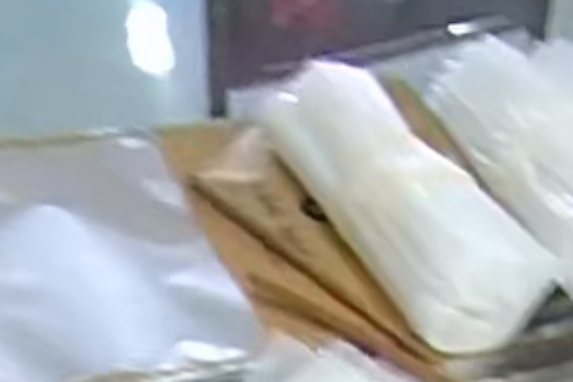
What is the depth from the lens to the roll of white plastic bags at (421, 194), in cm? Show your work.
Edge pixels: (276, 91), (519, 331)
Actual size parallel to the image plane ≈ 20.2 cm
Size in the image = √((519 − 276)² + (331 − 91)²) = 342 px
Focal length ≈ 1240 px
Depth = focal length × actual size ÷ size in the image = 1240 × 20.2 ÷ 342 = 73.2 cm
